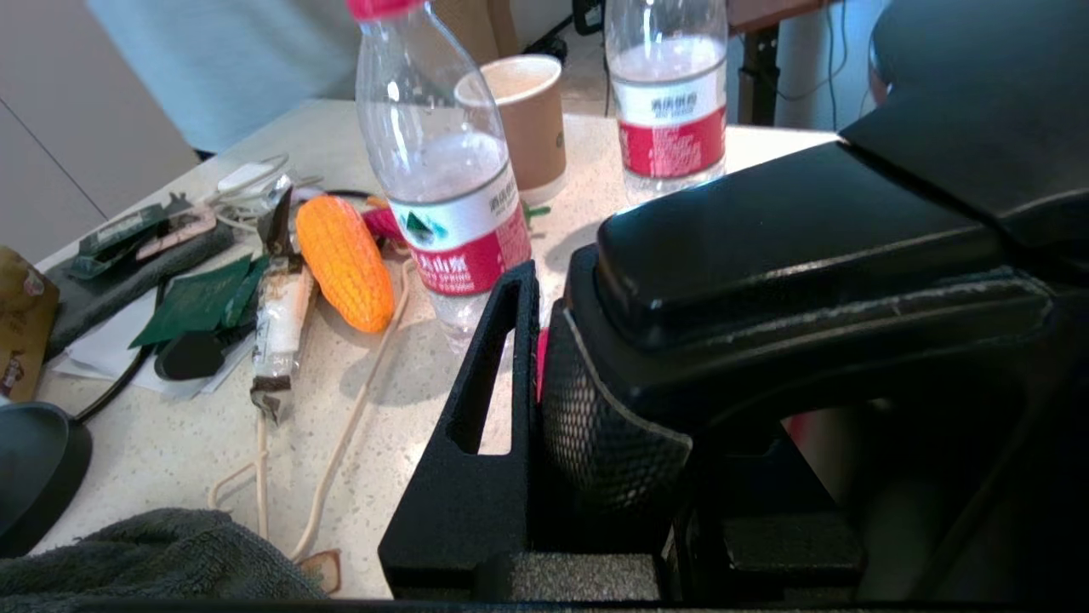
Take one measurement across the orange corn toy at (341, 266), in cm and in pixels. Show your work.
Real span: about 4.5 cm
Opposite edges: (317, 279), (377, 249)
Span in pixels = sqrt((377 - 317)^2 + (279 - 249)^2) = 67 px
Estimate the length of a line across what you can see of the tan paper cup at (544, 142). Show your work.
Real span: about 10.8 cm
Opposite edges: (517, 55), (560, 190)
Span in pixels = sqrt((560 - 517)^2 + (190 - 55)^2) = 142 px
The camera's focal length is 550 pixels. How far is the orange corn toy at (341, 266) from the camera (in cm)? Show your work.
Distance from the camera = focal length * real span / span in pixels = 550 * 4.5 / 67 = 36.9 cm
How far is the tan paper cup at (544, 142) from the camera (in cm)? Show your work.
Distance from the camera = focal length * real span / span in pixels = 550 * 10.8 / 142 = 41.8 cm
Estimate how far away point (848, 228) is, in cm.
7.2
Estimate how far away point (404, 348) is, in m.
0.35
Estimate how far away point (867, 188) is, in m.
0.08
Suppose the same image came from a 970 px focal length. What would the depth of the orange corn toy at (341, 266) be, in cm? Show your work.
Distance from the camera = focal length * real span / span in pixels = 970 * 4.5 / 67 = 65.1 cm
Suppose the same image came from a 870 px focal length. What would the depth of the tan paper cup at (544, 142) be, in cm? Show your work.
Distance from the camera = focal length * real span / span in pixels = 870 * 10.8 / 142 = 66.2 cm
